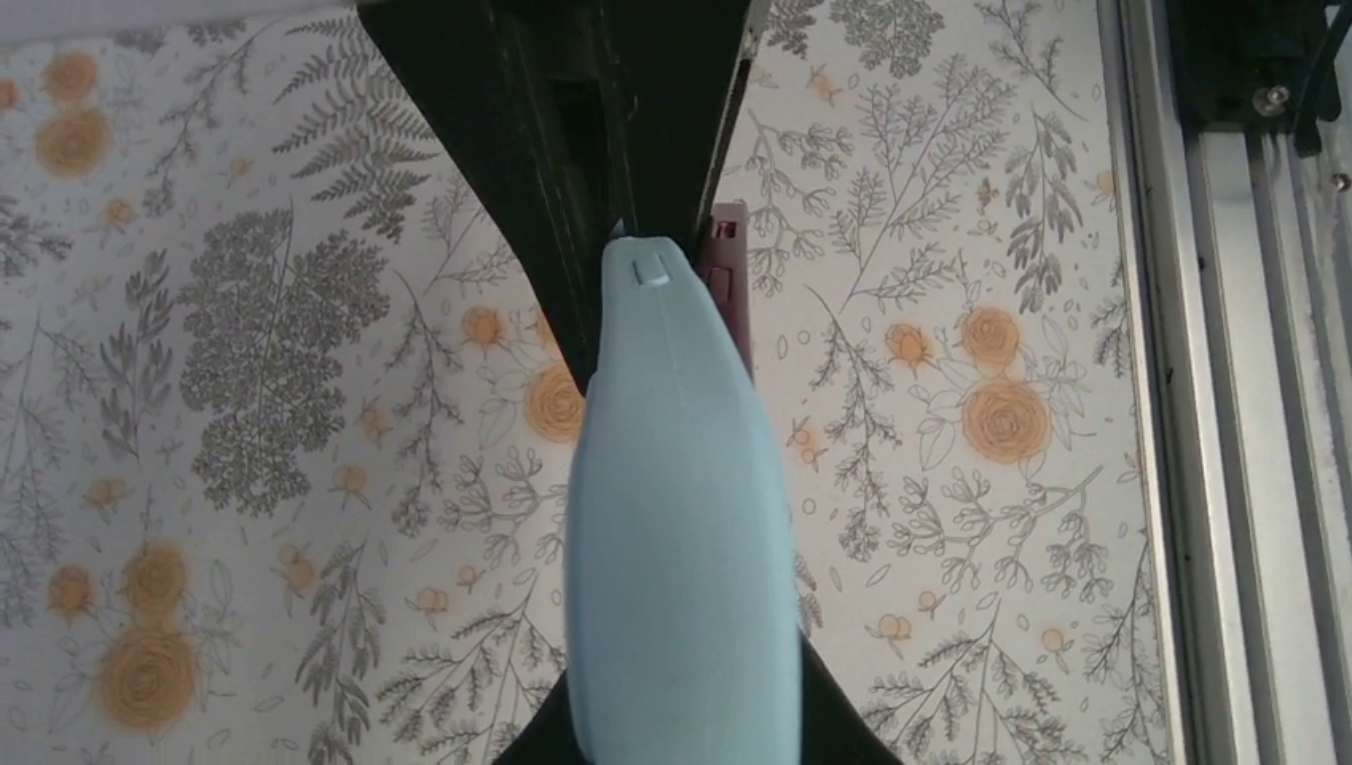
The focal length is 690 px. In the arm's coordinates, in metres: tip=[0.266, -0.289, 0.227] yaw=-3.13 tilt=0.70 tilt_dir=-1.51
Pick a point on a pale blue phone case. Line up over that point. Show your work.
Pale blue phone case: at (683, 526)
Where the gripper would land: (692, 630)
Error right in the image ≈ 0.000 m
Error up in the image ≈ 0.012 m
Image right, in the arm's axes = (cos(yaw), sin(yaw)) = (cos(-3.13), sin(-3.13)) = (-1.000, -0.012)
Image up, in the arm's axes = (-sin(yaw), cos(yaw)) = (0.012, -1.000)
Move = error right * image right + error up * image up = 0.000 * (-1.000, -0.012) + 0.012 * (0.012, -1.000) = (0.000, -0.012) m
Target = tip + move = (0.266, -0.289) + (0.000, -0.012) = (0.266, -0.301) m
Length of the move = sqrt(0.000^2 + (-0.012)^2) = 0.012 m
Lined up to begin with (within 0.02 m)? 0.012 < 0.02, so yes
